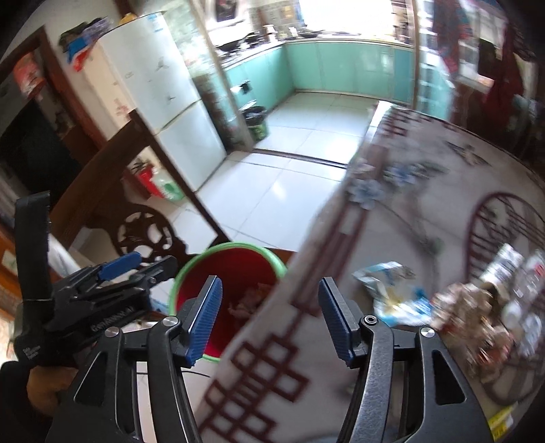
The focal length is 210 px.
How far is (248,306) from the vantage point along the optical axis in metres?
0.525

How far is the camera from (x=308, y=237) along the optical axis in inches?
12.26

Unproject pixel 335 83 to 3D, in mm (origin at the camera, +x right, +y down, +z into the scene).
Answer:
(807, -1693, 2013)

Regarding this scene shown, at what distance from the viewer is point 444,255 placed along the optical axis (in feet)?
0.719

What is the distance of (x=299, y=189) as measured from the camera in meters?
1.367

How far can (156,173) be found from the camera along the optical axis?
1.477m

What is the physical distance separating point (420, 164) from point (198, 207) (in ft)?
1.845

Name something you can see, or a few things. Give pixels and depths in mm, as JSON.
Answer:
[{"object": "small bin", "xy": [255, 119], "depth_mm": 1670}, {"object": "fridge", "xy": [164, 95], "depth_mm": 1067}, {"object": "table", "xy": [409, 211], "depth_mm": 274}]

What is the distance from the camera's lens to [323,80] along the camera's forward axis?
2.065 m

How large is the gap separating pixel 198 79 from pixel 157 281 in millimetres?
1765

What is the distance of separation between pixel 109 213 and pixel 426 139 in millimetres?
752

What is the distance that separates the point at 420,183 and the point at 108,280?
479mm

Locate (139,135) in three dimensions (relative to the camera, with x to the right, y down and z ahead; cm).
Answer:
(-30.4, -20.8, 39.3)

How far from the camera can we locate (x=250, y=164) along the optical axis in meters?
1.656

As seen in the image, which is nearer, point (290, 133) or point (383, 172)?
point (383, 172)

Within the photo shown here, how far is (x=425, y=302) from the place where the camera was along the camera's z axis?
182 mm

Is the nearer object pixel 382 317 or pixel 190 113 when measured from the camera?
pixel 382 317

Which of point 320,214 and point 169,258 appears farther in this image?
point 320,214
